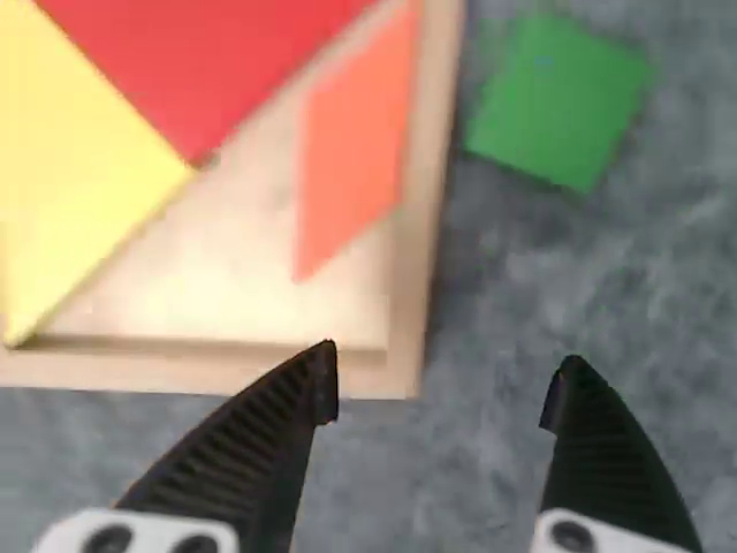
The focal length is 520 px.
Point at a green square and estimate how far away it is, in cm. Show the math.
Location: (559, 97)
Opposite edges: (496, 73), (621, 134)
Span in the image = √((621 − 496)² + (134 − 73)²) = 139 px
Real span ≈ 3.6 cm
Depth = focal length × real span / span in the image = 520 × 3.6 / 139 = 13.5 cm
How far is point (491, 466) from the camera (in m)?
0.164
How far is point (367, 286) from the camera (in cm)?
14.6
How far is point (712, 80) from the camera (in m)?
0.139
